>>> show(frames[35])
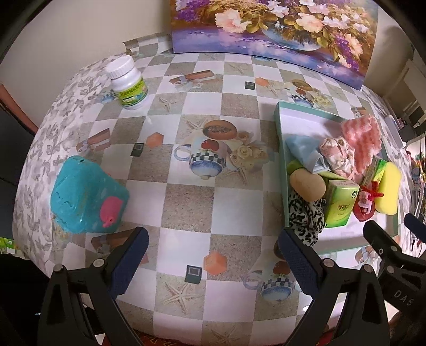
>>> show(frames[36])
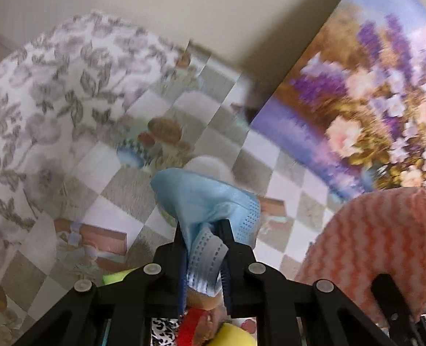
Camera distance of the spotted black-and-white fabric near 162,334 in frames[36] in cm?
15.8cm
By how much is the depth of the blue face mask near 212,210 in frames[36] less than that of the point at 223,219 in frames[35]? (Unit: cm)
8.8cm
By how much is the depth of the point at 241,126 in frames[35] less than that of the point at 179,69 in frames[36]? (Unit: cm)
14.1cm
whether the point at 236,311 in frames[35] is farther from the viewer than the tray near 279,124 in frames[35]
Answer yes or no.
No
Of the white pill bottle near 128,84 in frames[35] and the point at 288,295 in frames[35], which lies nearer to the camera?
The point at 288,295 in frames[35]
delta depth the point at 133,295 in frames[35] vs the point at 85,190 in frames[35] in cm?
3.9cm
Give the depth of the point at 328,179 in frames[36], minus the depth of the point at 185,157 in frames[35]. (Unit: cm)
16.9cm
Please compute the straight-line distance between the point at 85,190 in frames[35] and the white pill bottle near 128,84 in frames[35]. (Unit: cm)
18.5cm
